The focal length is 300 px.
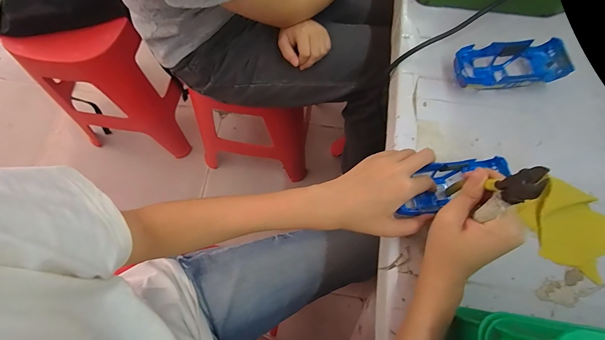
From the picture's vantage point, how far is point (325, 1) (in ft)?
1.680

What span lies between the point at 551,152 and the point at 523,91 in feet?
0.276

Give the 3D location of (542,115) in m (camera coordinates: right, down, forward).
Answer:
(0.300, -0.068, 0.380)

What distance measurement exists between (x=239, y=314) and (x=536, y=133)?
1.578ft

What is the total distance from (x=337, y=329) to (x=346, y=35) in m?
0.840

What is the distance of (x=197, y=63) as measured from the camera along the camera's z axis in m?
0.535

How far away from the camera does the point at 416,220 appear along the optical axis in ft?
1.000

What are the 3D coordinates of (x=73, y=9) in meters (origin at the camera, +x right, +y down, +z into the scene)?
(-0.511, -0.359, 0.678)

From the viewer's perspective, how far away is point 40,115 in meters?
1.186

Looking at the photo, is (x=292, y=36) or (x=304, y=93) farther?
(x=304, y=93)

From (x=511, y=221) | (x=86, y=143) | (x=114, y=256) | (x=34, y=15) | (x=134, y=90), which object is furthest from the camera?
(x=86, y=143)

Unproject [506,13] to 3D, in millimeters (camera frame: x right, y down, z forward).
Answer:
(282, -217, 420)

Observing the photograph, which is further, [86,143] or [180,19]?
[86,143]

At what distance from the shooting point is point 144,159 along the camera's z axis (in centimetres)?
125.5

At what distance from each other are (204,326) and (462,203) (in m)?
0.379

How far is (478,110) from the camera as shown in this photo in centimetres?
38.1

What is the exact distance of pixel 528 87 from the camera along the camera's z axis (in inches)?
15.33

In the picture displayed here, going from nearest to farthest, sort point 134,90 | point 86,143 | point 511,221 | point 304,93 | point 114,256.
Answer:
1. point 511,221
2. point 114,256
3. point 304,93
4. point 134,90
5. point 86,143

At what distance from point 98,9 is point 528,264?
36.58 inches

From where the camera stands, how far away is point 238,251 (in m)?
0.522

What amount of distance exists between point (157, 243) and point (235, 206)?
9.8cm

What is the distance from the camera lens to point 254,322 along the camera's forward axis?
48.8cm

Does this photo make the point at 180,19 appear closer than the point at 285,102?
Yes
